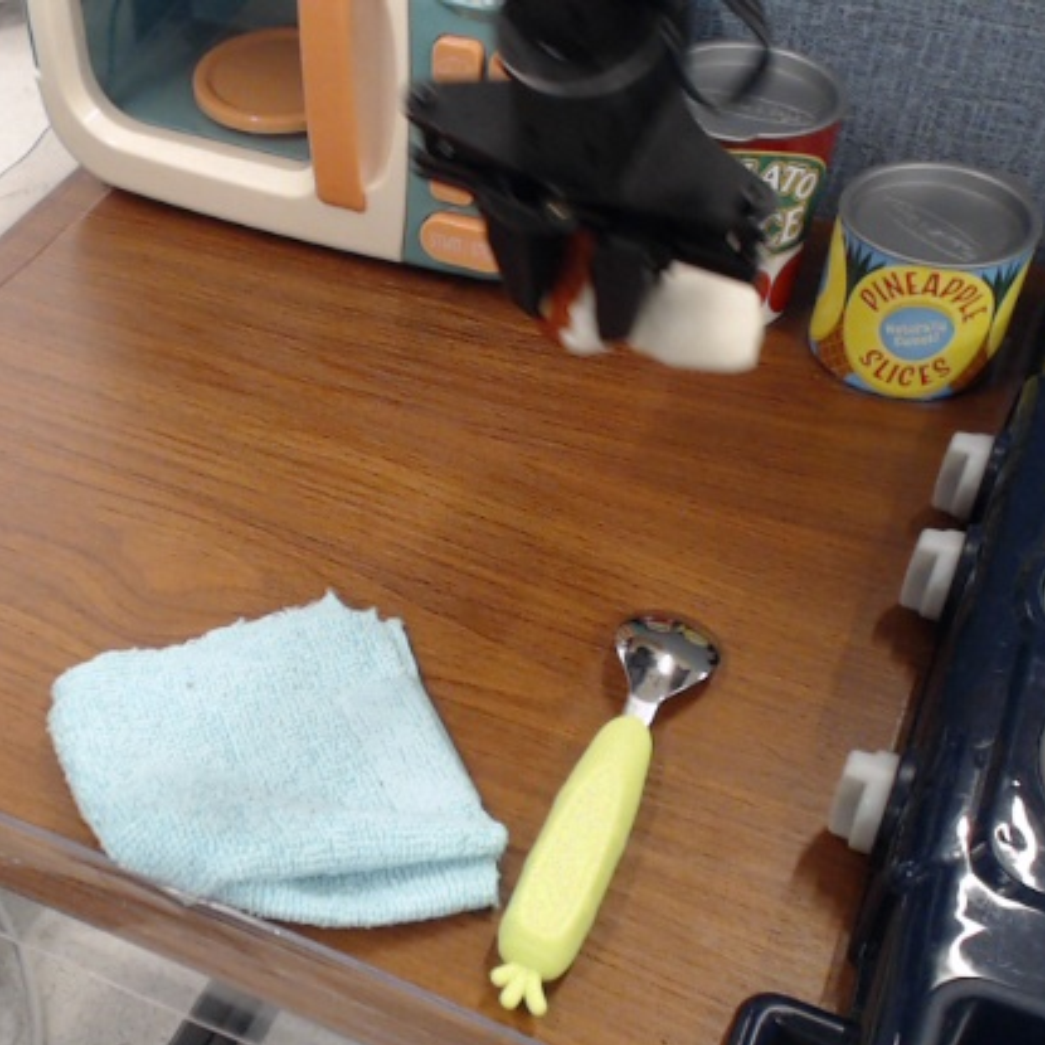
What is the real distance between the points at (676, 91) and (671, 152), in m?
0.02
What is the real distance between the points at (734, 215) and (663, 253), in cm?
3.2
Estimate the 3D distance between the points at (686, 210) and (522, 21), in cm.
6.6
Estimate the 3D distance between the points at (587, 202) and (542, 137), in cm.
3.5
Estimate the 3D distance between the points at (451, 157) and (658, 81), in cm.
6.2
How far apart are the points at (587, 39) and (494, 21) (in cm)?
2.9
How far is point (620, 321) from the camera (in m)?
0.43
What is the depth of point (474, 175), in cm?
41.7
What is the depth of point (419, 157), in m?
0.42
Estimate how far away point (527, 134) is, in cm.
37.9
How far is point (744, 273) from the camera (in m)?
0.40
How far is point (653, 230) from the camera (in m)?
0.40
